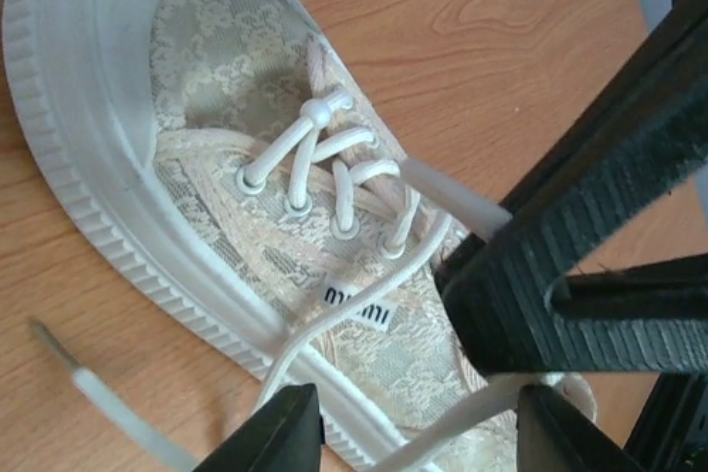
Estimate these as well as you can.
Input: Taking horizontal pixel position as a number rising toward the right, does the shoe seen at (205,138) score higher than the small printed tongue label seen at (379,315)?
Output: no
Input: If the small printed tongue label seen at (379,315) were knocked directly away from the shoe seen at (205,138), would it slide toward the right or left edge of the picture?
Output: right
